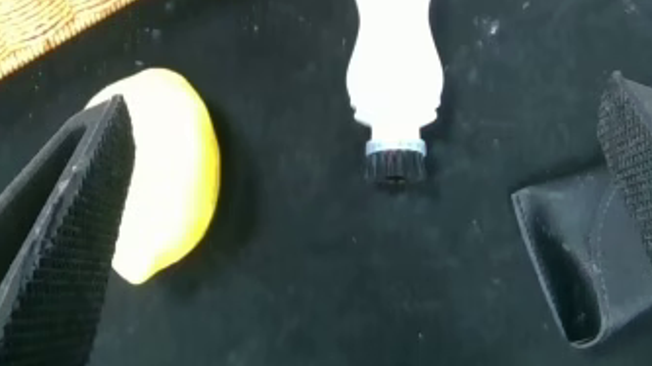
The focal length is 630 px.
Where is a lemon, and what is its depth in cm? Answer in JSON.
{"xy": [173, 192], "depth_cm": 24.8}
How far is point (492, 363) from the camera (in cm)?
27.8
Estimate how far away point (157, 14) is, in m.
0.321
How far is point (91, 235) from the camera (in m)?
0.099
